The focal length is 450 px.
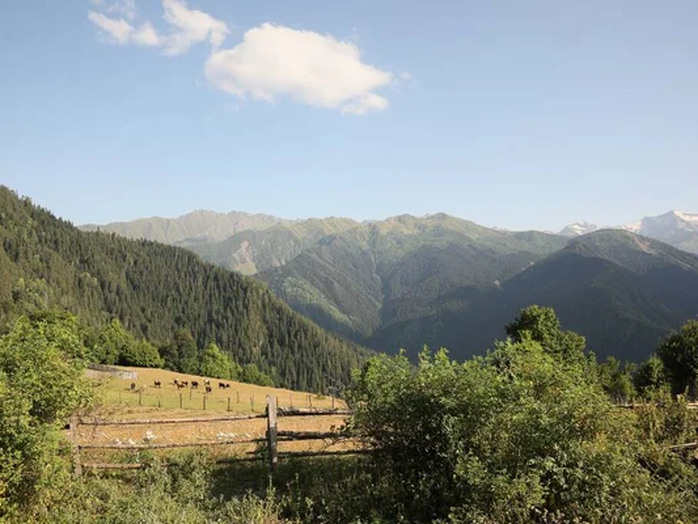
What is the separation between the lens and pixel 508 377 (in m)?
8.75

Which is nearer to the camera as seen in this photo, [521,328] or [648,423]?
[648,423]

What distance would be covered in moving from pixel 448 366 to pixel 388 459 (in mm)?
2147

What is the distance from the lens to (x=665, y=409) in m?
11.5

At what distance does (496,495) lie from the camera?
22.6ft

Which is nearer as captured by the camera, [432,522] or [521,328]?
[432,522]

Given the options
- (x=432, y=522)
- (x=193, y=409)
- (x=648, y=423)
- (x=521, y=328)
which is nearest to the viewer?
(x=432, y=522)

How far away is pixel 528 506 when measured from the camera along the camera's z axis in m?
6.79

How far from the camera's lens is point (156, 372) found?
61035 millimetres

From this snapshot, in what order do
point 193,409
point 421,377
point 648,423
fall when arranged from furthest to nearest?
point 193,409, point 648,423, point 421,377

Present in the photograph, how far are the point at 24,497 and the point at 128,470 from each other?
3.00 m

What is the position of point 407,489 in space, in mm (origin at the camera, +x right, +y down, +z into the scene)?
(1035, 4001, 7953)

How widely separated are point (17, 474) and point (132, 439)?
7249 millimetres

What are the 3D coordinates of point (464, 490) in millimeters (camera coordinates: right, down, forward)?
(1838, 3652, 7227)

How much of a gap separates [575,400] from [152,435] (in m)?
13.0

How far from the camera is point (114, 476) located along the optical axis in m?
10.4

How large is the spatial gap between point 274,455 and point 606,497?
6610 millimetres

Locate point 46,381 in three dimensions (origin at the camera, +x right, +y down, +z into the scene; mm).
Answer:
(-5371, 2134, 7967)

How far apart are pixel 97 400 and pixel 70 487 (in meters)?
1.64

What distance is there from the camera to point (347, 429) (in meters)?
8.77

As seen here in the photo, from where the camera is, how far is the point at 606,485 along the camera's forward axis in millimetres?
6984

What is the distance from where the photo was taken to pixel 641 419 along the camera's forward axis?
427 inches

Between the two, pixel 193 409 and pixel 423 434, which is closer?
pixel 423 434
